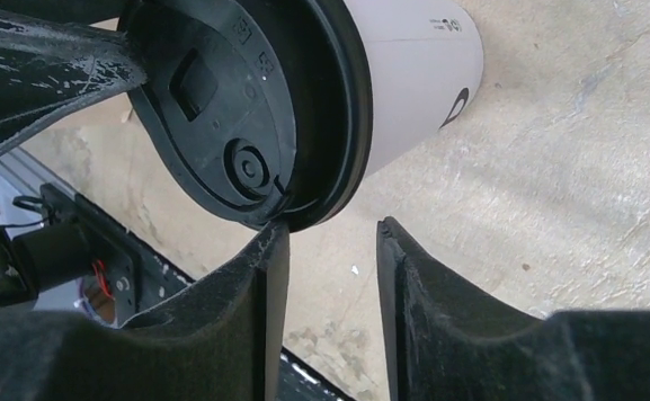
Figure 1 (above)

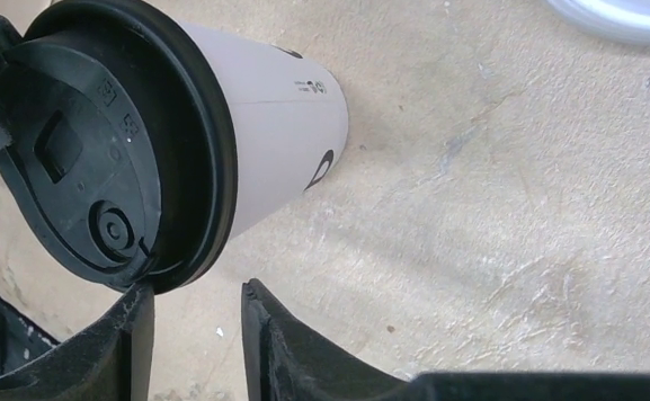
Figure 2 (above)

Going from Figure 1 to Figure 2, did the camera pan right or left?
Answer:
right
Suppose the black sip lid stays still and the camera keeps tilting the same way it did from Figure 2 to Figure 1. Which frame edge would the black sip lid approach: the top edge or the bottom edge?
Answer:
the top edge
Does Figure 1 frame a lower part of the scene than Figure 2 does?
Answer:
yes
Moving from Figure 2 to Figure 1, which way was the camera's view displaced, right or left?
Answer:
left
